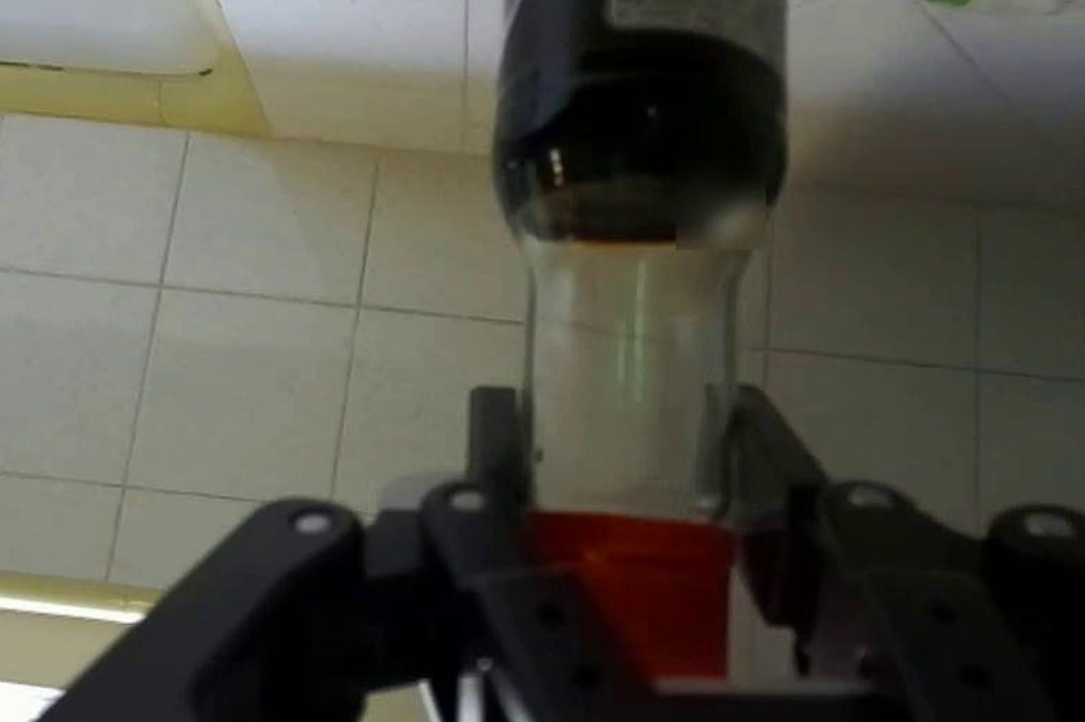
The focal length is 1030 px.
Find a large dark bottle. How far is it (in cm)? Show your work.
Position in the image: (640, 135)
Endpoints: (495, 174), (783, 174)
Size in the image = 783 − 495 = 288 px
Actual size ≈ 4.4 cm
Distance from the camera = focal length × actual size ÷ size in the image = 1030 × 4.4 ÷ 288 = 15.7 cm
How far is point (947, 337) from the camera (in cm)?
53.8
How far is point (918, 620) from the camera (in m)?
0.096
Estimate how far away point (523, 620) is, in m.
0.095
